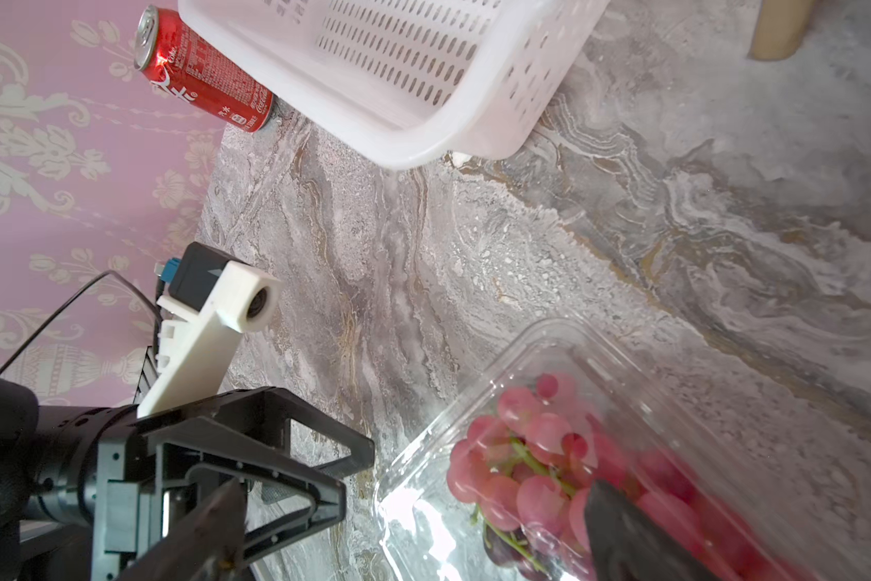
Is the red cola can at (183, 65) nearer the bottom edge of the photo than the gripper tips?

No.

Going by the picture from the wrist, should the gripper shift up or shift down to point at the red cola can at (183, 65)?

Up.

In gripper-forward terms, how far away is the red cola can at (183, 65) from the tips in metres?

Roughly 0.309 m.

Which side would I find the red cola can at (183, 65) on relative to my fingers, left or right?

Left.

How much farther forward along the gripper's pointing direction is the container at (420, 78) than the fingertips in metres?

Roughly 0.239 m.

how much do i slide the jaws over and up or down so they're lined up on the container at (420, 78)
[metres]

Right 0.007 m, up 0.112 m.

